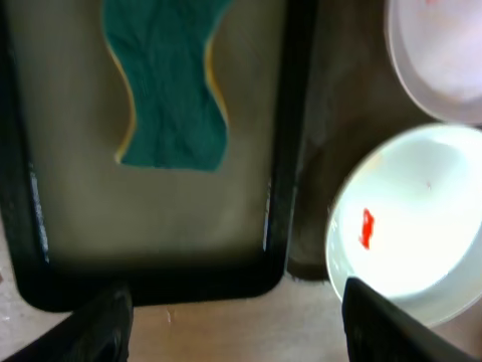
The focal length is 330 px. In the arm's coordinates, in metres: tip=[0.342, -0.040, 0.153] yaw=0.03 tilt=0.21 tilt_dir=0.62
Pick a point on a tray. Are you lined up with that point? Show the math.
Tray: at (56, 286)
Going straight down, the gripper lands at: (205, 167)
Gap right in the image ≈ -0.115 m
Gap up in the image ≈ -0.096 m
Image right, in the arm's axes = (cos(yaw), sin(yaw)) = (cos(0.03), sin(0.03)) = (1.000, 0.030)
Image up, in the arm's axes = (-sin(yaw), cos(yaw)) = (-0.030, 1.000)
Move = gap right × image right + gap up × image up = -0.115 × (1.000, 0.030) + (-0.096) × (-0.030, 1.000) = (-0.112, -0.099) m
Goal = tip + move = (0.342, -0.040) + (-0.112, -0.099) = (0.230, -0.139) m
Distance to move = √((-0.112)² + (-0.099)²) = 0.149 m
Lined up (within 0.02 m)? 0.149 ≥ 0.02, so no
